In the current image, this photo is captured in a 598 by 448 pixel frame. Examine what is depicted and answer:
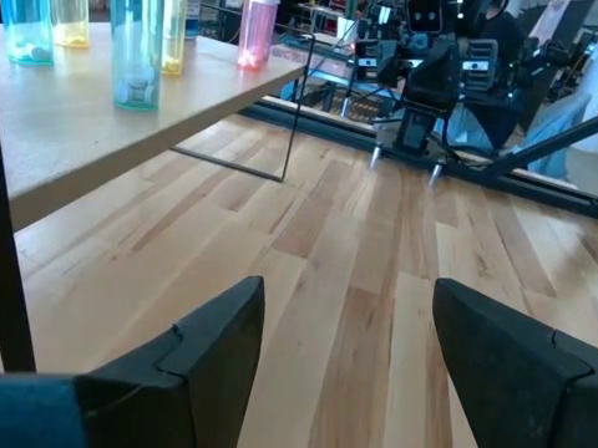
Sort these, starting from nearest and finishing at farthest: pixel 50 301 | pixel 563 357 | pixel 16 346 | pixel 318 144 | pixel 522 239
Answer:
pixel 563 357 → pixel 16 346 → pixel 50 301 → pixel 522 239 → pixel 318 144

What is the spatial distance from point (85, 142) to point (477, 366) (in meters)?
0.16

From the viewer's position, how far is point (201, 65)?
13.08 inches

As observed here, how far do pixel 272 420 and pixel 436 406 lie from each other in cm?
11.3

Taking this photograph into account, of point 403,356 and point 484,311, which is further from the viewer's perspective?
point 403,356

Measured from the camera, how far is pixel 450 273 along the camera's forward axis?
41.5 centimetres

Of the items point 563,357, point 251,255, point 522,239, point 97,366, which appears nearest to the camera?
point 563,357

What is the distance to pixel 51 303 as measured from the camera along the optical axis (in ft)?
0.92

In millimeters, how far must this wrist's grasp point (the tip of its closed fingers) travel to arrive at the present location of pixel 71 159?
116

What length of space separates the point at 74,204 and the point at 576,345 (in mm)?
413

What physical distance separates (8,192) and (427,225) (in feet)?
1.50

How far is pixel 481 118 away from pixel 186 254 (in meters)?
0.51

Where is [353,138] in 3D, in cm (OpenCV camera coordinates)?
(9.6, -14.9, 70.5)

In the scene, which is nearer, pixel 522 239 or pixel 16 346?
pixel 16 346

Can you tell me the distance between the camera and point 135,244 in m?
0.35

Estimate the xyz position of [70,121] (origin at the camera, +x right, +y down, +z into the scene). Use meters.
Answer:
(-0.100, -0.045, 0.181)

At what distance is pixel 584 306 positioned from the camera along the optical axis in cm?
40.9

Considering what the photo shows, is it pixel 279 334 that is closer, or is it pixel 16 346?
pixel 16 346

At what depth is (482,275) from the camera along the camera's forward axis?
42.3cm

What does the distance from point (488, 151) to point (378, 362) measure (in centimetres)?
51.5

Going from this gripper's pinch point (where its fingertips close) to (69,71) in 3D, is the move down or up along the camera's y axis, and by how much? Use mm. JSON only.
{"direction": "up", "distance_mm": 109}

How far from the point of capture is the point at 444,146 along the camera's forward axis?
26.99 inches

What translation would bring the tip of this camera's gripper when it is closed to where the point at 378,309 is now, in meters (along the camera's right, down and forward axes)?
(0.052, 0.053, 0.234)

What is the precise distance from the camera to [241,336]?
0.267 feet

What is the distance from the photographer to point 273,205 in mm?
464

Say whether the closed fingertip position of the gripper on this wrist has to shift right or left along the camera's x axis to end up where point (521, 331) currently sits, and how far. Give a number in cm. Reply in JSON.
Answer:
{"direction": "right", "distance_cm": 2.5}

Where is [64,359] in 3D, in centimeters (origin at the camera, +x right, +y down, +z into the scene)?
(-14.0, 8.1, 24.7)
